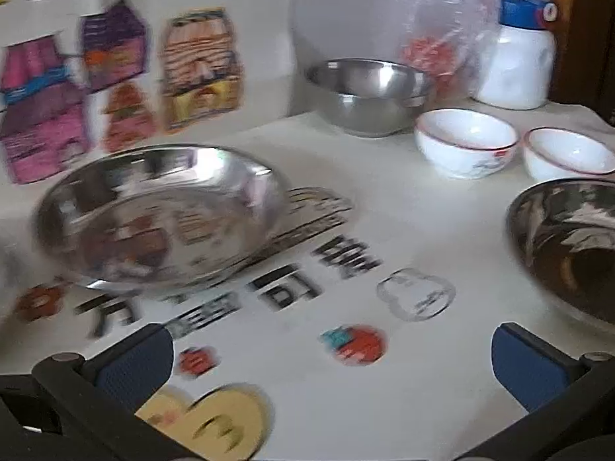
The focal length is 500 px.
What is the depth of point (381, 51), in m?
0.553
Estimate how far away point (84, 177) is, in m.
0.313
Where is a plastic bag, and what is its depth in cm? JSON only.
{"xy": [453, 14], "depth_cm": 49.5}
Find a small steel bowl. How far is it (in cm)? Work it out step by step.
Location: (358, 110)
Edge pixels: (314, 94), (429, 104)
Size in pixels = sqrt((429 - 314)^2 + (104 - 94)^2) = 115 px
Physical size: about 10.3 cm
Distance from the camera = focal length * physical size / size in pixels = 500 * 10.3 / 115 = 44.8 cm
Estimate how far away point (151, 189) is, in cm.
32.9
